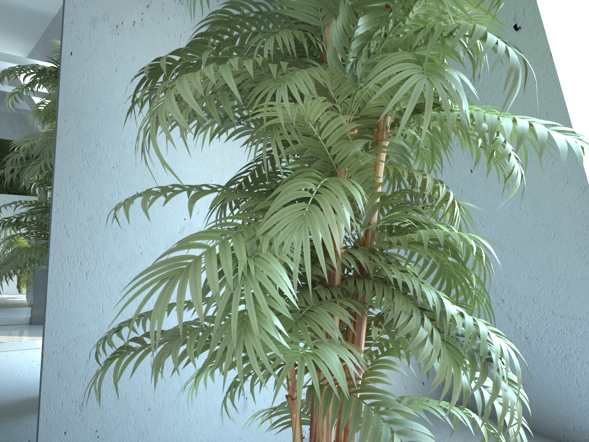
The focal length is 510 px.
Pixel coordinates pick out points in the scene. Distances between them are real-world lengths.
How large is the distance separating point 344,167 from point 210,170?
1161mm

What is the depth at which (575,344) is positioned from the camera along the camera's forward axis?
2.08 meters

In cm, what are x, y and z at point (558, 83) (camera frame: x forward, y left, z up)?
(152, -79, 41)

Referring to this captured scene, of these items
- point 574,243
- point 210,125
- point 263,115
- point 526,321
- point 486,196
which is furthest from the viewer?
point 526,321

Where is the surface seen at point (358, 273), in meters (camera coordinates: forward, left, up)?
(1.10, -0.14, -0.11)

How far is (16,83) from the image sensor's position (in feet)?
5.52

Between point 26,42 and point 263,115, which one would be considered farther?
point 26,42

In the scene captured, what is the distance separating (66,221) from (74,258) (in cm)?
13

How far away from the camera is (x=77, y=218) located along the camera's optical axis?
1.78 meters

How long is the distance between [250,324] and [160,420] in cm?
148

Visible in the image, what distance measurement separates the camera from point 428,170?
1.38 meters

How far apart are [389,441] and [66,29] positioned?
5.43ft

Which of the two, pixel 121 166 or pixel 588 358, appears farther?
pixel 588 358

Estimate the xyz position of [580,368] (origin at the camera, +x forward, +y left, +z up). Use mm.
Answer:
(2135, -1195, -617)

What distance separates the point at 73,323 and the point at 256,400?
2.85ft

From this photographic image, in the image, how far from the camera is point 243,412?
7.20 ft

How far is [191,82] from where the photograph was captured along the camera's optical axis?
72 centimetres

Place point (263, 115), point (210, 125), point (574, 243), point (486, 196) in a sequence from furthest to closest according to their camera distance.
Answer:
point (486, 196) → point (574, 243) → point (210, 125) → point (263, 115)

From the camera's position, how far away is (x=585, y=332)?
201 centimetres

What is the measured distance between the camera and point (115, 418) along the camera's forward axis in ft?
6.14

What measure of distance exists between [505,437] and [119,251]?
80.9 inches

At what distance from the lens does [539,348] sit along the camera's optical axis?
224 centimetres

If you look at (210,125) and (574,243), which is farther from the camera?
(574,243)
